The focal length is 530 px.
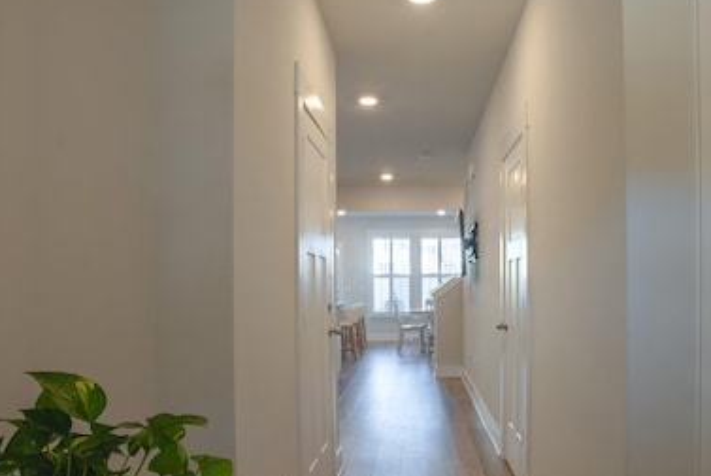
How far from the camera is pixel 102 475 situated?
720 mm

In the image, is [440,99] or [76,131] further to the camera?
[440,99]

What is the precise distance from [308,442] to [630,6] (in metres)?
2.06

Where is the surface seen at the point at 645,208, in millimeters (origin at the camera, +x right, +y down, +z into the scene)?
(810, -81, 1405)

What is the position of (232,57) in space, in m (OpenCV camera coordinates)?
(-0.34, -0.51, 1.63)

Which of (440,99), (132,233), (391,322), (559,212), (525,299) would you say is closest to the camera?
(132,233)

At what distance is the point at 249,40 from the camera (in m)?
1.77

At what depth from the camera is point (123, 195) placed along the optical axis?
150cm

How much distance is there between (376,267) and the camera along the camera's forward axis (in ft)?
35.2

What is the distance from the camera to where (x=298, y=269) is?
7.53 feet

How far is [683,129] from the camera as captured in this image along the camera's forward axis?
55.9 inches

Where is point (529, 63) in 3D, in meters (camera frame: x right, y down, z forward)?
(0.92, -0.90, 2.78)

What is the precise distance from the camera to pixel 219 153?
1.59 m

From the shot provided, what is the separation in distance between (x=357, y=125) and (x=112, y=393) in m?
4.00

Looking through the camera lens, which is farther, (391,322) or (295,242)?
(391,322)

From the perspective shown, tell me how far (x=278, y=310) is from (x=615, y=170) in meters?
1.26

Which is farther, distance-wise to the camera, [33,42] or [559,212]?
[559,212]

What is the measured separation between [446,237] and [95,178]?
31.3 feet

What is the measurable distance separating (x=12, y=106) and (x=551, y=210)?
6.24 feet

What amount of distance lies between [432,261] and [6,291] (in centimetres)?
979

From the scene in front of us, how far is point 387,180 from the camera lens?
7610 millimetres

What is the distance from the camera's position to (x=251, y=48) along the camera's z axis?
1.79 m

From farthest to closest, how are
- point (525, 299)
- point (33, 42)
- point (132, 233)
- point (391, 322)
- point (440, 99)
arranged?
point (391, 322) → point (440, 99) → point (525, 299) → point (132, 233) → point (33, 42)
